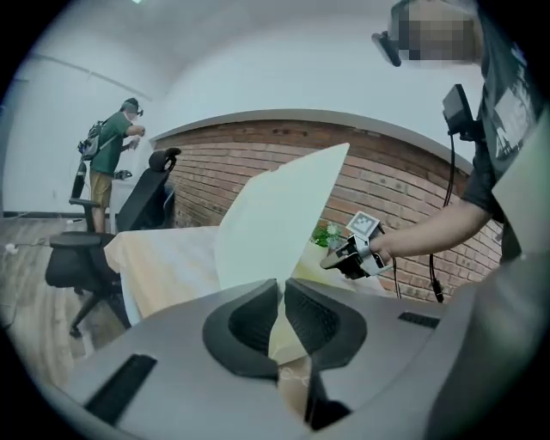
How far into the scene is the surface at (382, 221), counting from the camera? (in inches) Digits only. 20.7
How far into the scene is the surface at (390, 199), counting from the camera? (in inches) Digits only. 20.2
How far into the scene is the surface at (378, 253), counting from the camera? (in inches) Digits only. 10.6
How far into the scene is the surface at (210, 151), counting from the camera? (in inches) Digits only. 36.6
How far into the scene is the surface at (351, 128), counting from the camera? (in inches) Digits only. 22.3
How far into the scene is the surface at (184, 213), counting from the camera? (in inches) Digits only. 41.1
